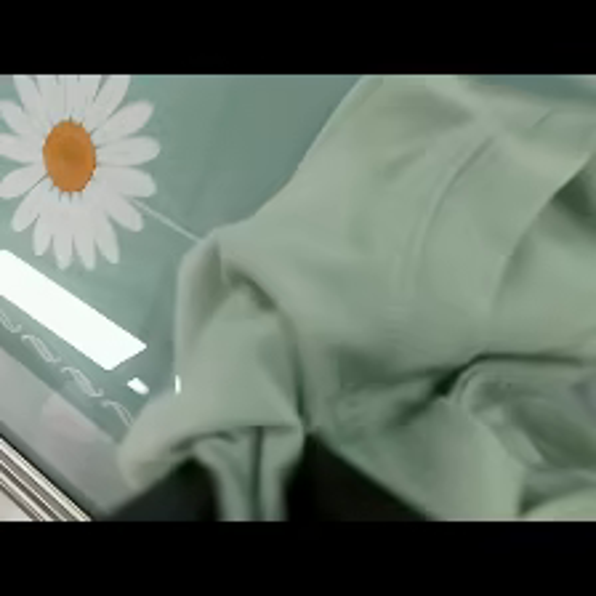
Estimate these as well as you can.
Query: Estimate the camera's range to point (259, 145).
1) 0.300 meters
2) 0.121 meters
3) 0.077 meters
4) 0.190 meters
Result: 1) 0.300 meters
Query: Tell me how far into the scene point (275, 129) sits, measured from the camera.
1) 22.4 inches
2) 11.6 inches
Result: 2) 11.6 inches
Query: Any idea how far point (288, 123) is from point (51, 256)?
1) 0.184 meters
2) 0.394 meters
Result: 1) 0.184 meters
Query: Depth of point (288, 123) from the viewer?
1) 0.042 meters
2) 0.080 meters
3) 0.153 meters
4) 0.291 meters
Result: 4) 0.291 meters
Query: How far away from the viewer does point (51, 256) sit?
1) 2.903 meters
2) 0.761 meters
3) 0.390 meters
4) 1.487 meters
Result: 3) 0.390 meters
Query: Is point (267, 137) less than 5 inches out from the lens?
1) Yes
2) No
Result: 2) No
